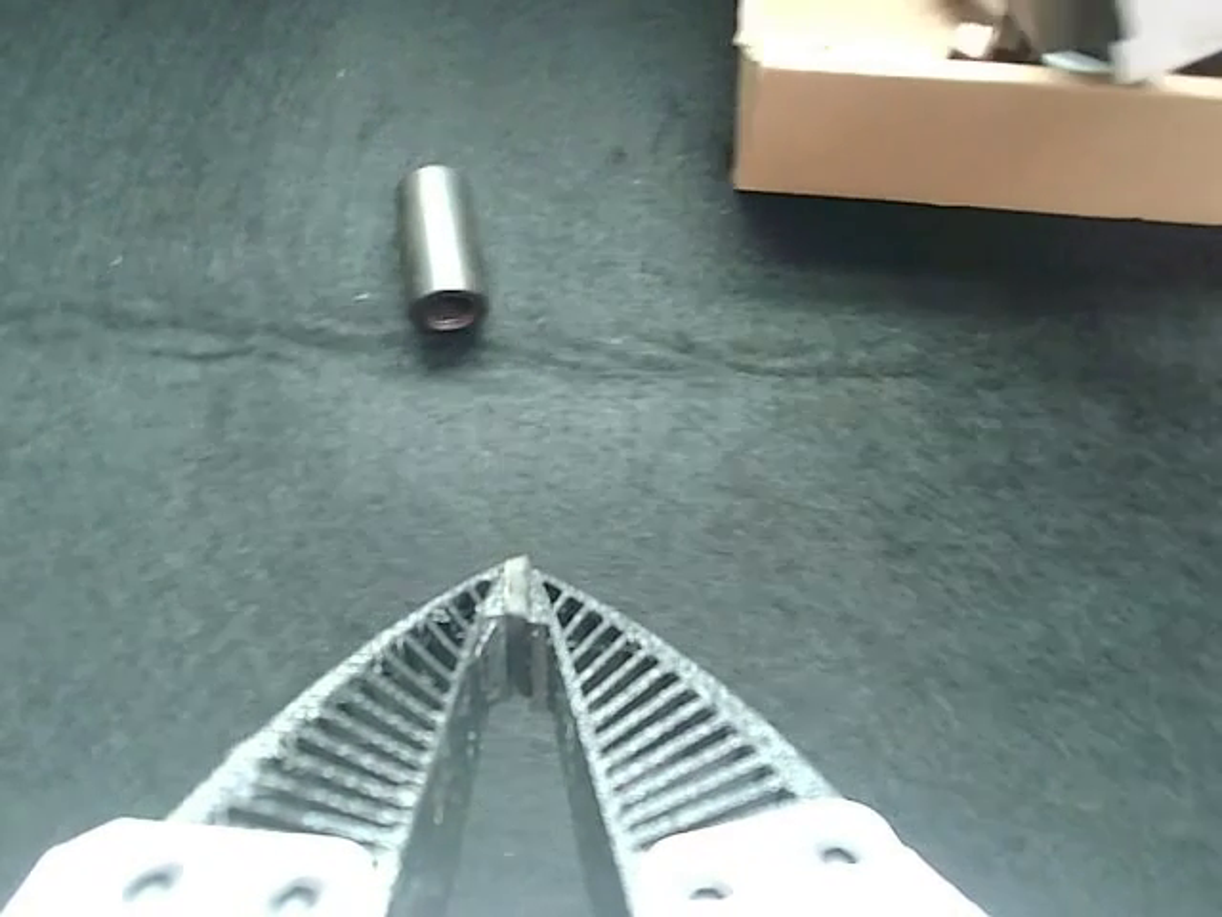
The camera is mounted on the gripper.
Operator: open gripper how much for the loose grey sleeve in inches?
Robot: 0.6 in
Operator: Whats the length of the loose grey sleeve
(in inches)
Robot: 1.5 in
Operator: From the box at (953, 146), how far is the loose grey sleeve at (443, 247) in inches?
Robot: 4.3 in
